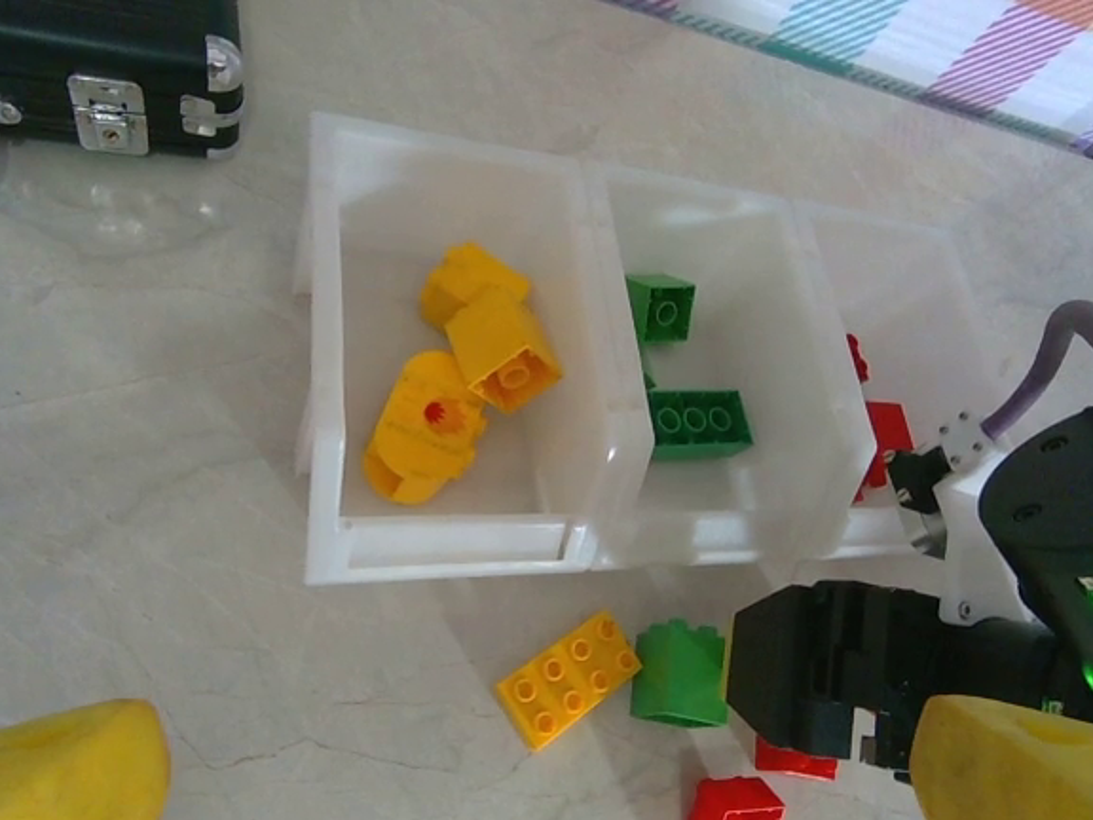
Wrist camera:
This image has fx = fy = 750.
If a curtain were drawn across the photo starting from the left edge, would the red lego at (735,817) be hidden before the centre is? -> no
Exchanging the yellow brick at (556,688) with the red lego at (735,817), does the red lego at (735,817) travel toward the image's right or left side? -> left
